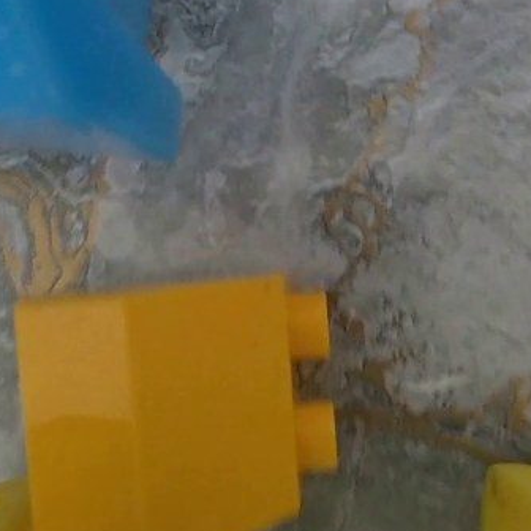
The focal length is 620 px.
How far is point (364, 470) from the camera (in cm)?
9.6
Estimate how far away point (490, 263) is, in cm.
9.3
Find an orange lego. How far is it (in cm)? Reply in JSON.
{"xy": [169, 436], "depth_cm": 7.0}
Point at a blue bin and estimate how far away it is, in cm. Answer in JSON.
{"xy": [11, 35], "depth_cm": 3.8}
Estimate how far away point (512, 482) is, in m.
0.084
